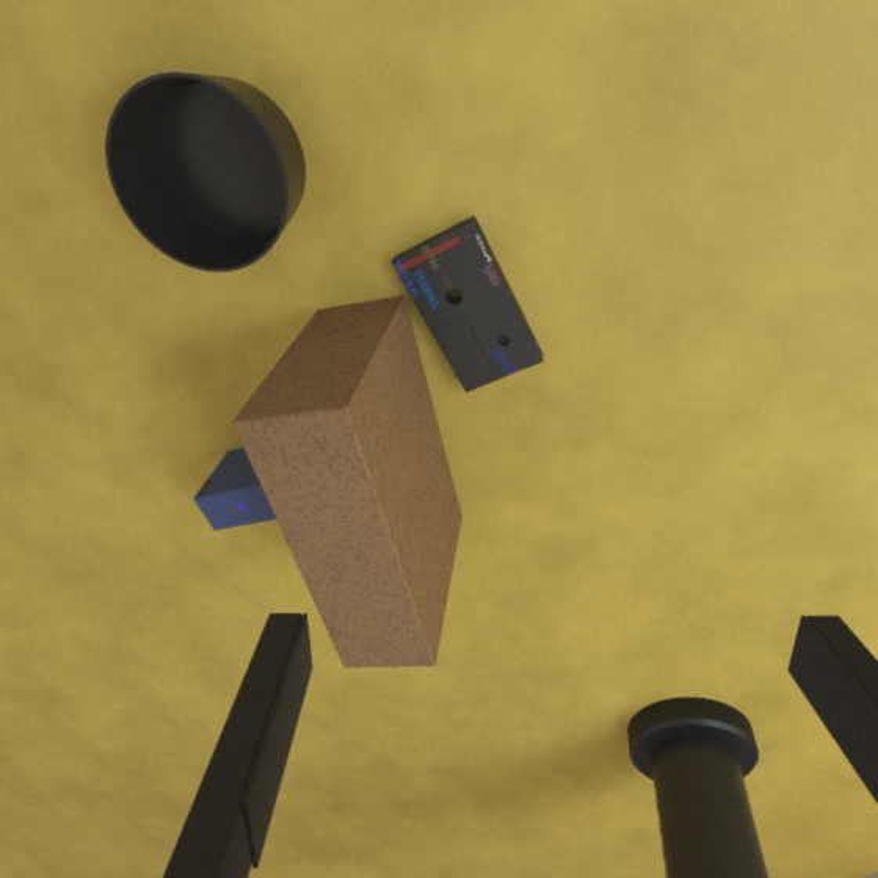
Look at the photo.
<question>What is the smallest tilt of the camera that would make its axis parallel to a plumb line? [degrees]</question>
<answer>35°</answer>
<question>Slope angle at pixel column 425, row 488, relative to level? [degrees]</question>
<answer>90°</answer>
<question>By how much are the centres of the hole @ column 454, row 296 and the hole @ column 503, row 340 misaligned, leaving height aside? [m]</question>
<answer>0.03 m</answer>
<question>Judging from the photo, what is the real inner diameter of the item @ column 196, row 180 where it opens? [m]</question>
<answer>0.08 m</answer>
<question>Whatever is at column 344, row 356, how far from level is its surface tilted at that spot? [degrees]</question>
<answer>90°</answer>
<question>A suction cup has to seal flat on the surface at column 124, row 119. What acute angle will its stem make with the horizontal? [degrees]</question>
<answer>7°</answer>
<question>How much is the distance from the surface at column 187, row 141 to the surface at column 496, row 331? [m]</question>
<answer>0.17 m</answer>
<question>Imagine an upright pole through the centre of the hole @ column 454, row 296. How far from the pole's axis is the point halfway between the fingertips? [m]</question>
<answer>0.06 m</answer>
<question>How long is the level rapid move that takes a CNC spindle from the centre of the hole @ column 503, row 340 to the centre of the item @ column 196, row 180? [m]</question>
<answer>0.15 m</answer>
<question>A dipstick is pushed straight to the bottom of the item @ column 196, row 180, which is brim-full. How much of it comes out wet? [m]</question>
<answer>0.03 m</answer>
